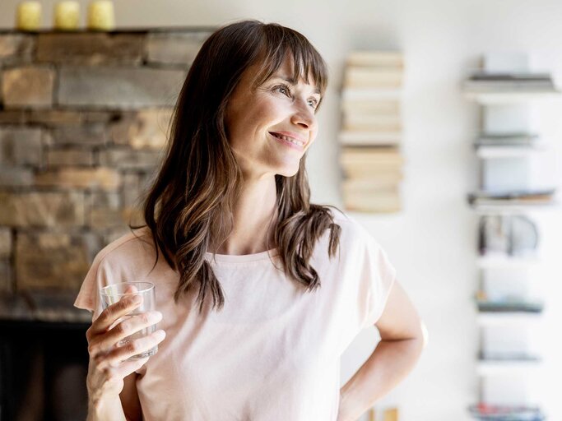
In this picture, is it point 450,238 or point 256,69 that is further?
point 450,238

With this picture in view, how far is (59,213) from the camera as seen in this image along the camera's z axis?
2896 millimetres

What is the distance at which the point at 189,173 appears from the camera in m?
1.36

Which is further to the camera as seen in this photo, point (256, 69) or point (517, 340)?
point (517, 340)

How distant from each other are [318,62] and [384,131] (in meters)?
1.65

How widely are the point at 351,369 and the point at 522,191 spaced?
99 centimetres

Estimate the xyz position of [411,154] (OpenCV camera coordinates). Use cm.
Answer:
(53, -23, 301)

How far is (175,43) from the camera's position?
279 centimetres

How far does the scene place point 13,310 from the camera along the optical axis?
292cm

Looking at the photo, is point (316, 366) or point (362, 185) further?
point (362, 185)

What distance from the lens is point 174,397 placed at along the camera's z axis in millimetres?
1249

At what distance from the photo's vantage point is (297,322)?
1294 mm

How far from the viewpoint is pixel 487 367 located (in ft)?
9.64

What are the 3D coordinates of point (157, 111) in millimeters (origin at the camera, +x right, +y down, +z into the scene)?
(-467, -375, 2812)

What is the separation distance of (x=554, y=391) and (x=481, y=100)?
1.21 m

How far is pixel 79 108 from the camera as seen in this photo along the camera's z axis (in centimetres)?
285

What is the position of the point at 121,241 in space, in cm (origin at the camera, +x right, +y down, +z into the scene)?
(-29, 6, 135)

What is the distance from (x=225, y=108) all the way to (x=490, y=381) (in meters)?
2.10

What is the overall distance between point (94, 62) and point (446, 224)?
1.53m

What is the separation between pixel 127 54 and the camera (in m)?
2.81

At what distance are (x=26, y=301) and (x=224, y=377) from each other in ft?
6.22
